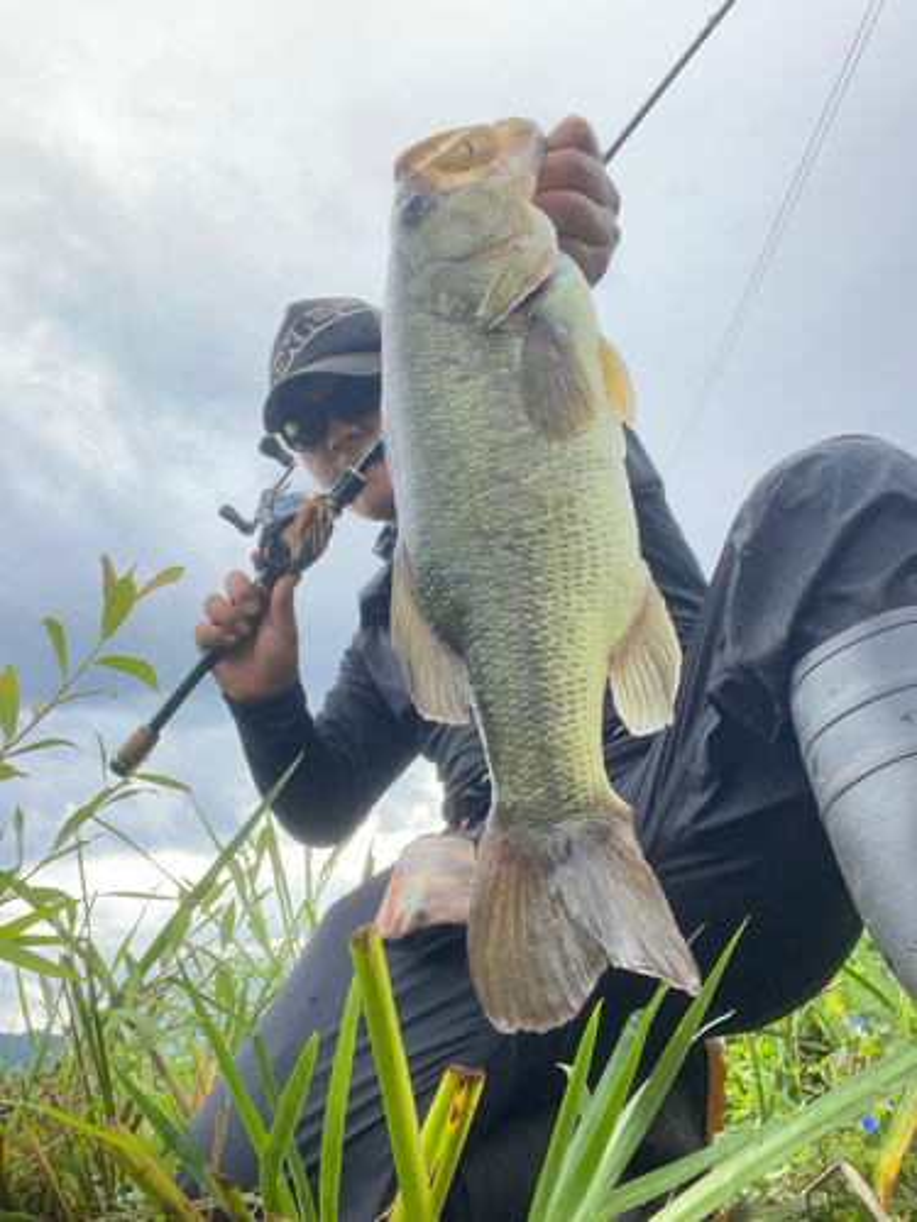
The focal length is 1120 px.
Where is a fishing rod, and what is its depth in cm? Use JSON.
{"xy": [282, 556], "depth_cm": 104.1}
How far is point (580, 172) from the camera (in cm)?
84.1
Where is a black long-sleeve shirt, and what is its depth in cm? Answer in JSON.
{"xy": [392, 722], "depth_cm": 123.3}
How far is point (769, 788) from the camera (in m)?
0.72
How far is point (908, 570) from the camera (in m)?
0.65
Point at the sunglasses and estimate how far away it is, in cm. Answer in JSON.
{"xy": [333, 404], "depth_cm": 124.3}
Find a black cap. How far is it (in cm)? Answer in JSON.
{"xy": [321, 348], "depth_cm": 124.7}
